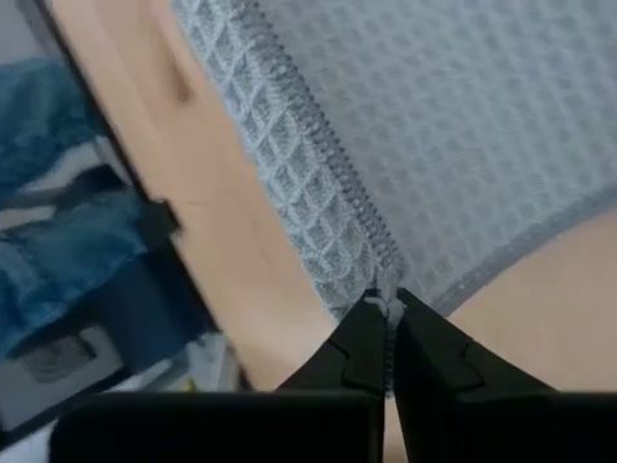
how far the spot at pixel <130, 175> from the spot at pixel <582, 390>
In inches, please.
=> 11.7 inches
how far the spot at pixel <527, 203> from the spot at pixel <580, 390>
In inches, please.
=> 3.6 inches
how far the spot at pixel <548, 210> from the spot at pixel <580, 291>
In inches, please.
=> 1.5 inches
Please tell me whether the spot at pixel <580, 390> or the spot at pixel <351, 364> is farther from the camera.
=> The spot at pixel <580, 390> is the more distant one.
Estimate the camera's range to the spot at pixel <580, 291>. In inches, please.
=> The depth is 5.7 inches.
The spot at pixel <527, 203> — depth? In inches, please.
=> Roughly 5.3 inches.
